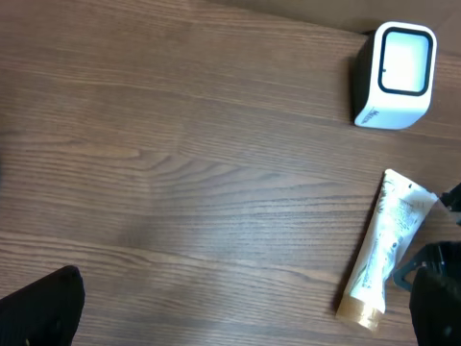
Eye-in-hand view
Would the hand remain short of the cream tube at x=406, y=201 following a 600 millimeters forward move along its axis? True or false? False.
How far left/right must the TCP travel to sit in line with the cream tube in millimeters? Right 226 millimeters.
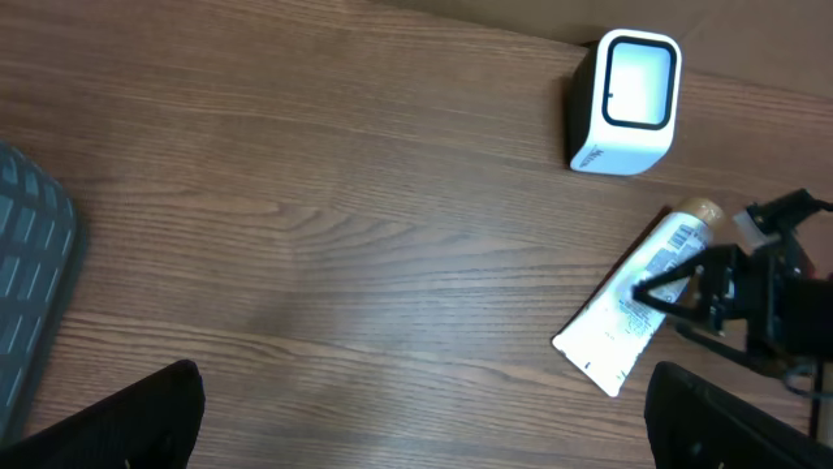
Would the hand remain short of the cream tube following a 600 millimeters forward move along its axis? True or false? False.
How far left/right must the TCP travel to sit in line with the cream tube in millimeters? Right 180 millimeters.
